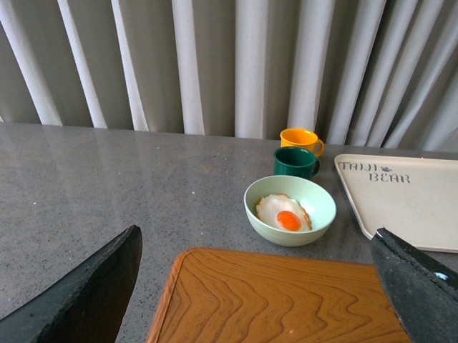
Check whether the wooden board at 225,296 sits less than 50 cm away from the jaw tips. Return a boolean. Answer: true
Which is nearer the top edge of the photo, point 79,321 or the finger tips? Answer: the finger tips
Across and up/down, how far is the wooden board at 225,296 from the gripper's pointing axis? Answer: 1.3 cm to the left, then 20.9 cm down
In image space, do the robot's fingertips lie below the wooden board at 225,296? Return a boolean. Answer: false
